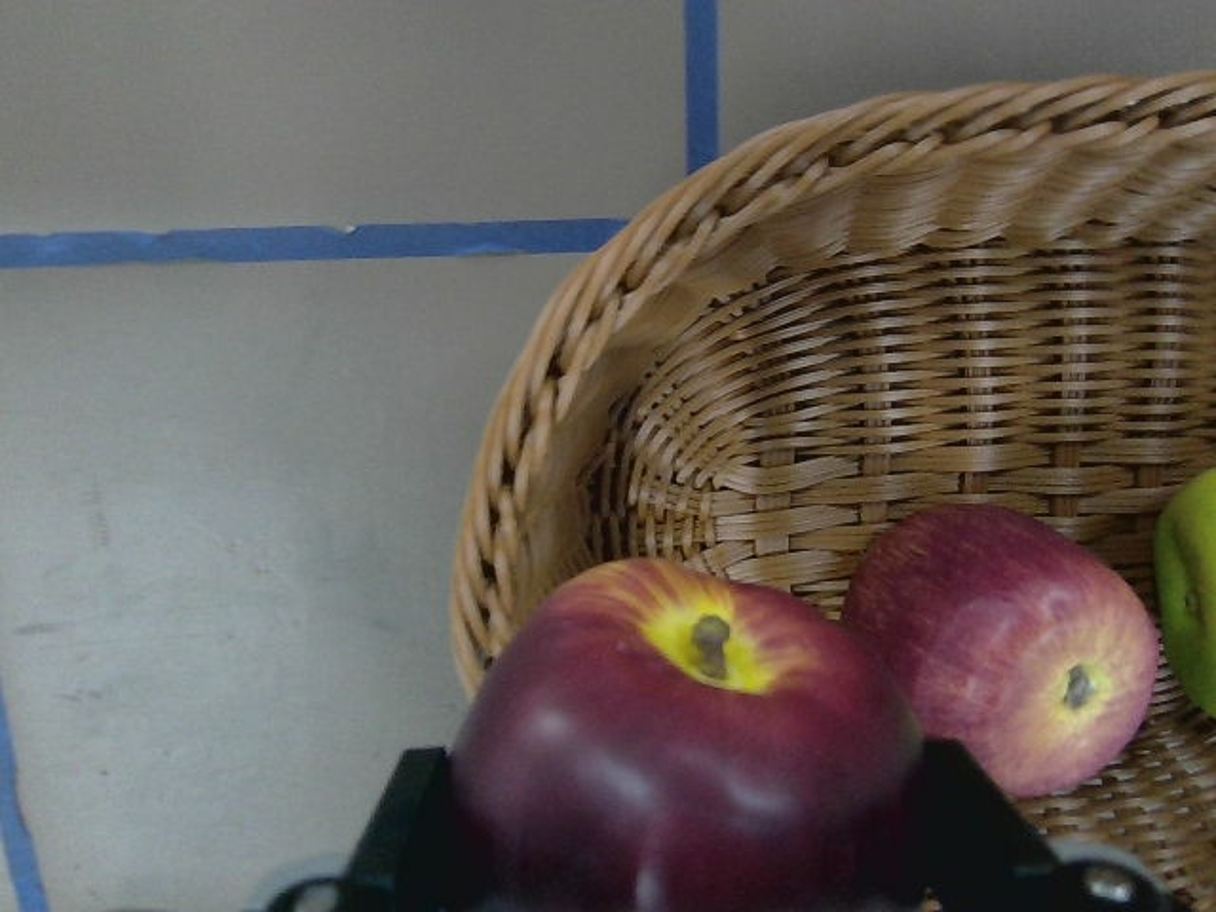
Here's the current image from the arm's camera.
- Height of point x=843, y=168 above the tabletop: 6.6cm
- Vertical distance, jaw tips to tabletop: 13.7cm
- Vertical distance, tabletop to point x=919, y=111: 6.6cm
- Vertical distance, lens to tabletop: 27.8cm
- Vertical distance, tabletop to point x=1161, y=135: 6.4cm
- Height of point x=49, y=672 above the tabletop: 0.0cm
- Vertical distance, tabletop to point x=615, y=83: 0.0cm
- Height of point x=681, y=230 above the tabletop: 6.4cm
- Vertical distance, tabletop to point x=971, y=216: 2.4cm
